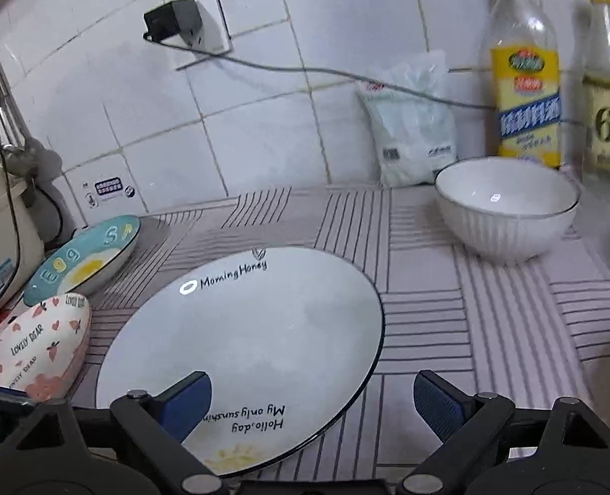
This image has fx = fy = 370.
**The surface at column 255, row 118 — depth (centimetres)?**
46.7 centimetres

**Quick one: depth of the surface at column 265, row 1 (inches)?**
14.8 inches

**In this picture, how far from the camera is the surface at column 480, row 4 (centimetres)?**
32.8 centimetres

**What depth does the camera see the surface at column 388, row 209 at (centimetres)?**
39.1 centimetres

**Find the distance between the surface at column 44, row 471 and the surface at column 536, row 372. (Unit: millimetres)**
232 millimetres

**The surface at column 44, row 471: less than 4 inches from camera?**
yes

